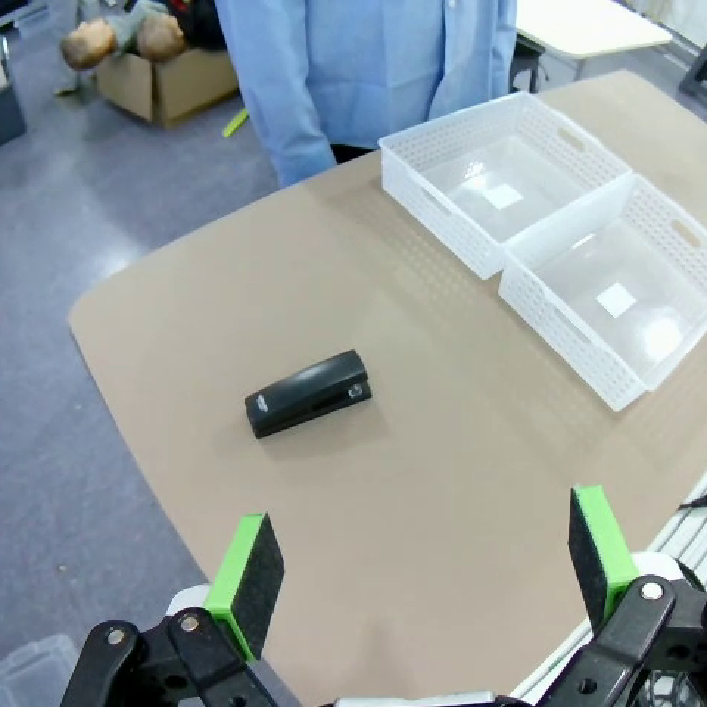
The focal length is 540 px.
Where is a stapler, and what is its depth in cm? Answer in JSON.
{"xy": [310, 394], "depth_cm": 47.5}
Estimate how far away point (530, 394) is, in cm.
54.7
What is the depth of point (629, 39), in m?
1.13
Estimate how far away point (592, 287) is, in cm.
63.0
